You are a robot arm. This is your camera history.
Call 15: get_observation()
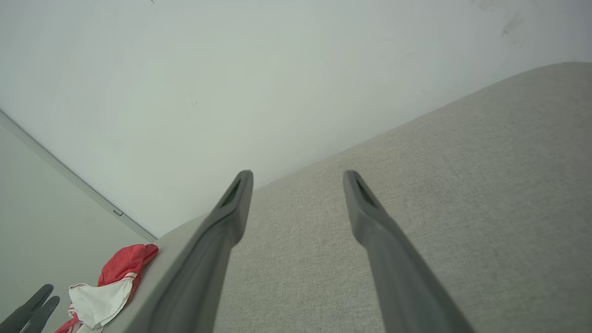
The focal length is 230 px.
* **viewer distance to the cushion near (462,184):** 245 mm
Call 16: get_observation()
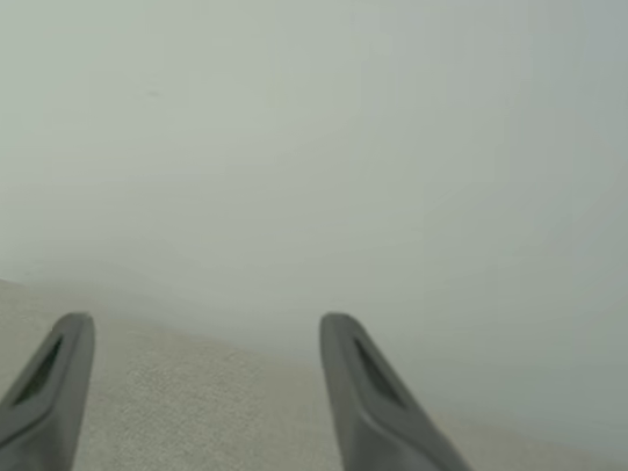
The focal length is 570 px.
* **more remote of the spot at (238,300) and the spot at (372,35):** the spot at (238,300)
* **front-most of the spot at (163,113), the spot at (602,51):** the spot at (602,51)
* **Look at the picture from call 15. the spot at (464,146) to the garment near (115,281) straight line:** 715 mm
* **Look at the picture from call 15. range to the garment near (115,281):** 488 mm
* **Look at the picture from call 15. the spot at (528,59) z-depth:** 483 mm
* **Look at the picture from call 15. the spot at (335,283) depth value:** 237 mm
